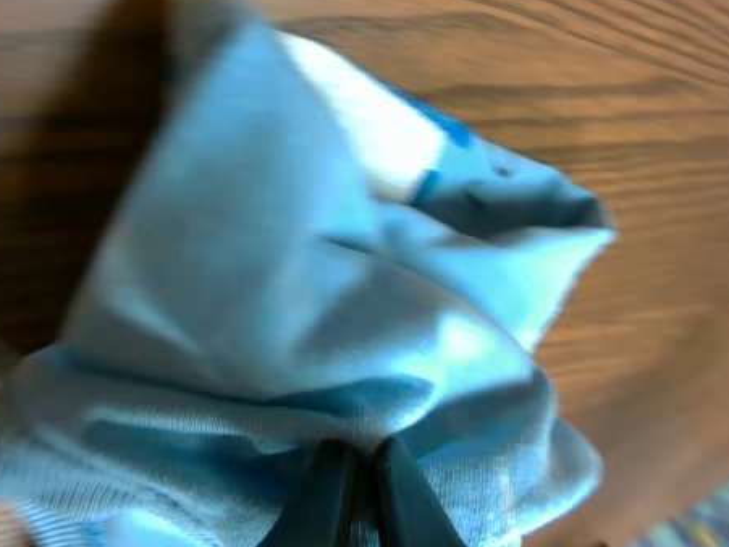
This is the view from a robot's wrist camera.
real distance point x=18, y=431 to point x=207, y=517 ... 3.7 cm.
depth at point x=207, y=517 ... 9.5 cm.
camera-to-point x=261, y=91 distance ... 10.2 cm.
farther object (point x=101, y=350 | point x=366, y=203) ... Point x=366, y=203.
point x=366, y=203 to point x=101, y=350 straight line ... 6.3 cm.
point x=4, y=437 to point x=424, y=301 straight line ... 8.3 cm.
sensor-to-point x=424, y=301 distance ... 11.1 cm.
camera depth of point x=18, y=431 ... 9.3 cm.
